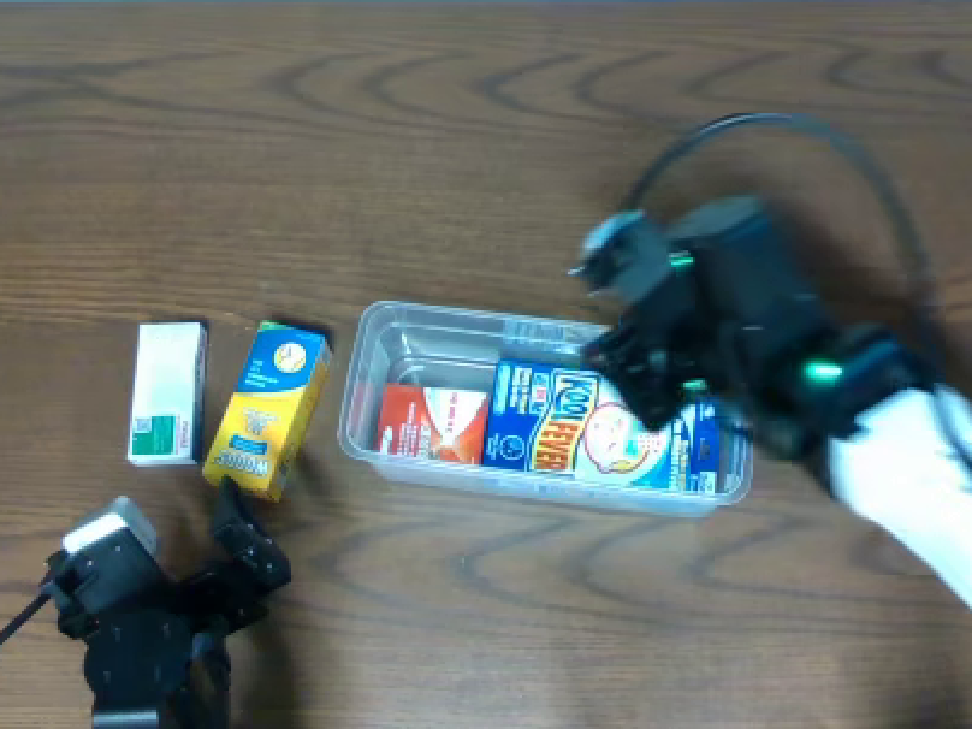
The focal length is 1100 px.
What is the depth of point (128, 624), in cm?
60.6
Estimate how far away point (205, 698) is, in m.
0.625
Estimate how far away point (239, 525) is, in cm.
70.9
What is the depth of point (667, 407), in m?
0.715
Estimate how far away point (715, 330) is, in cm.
66.3
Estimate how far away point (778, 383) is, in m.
0.578
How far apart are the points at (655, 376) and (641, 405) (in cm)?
2.1
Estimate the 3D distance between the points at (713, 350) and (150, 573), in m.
0.386
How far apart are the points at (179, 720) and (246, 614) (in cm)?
13.0
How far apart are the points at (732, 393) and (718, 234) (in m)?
0.106
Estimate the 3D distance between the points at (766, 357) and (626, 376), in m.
0.120
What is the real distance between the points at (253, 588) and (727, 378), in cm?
34.2
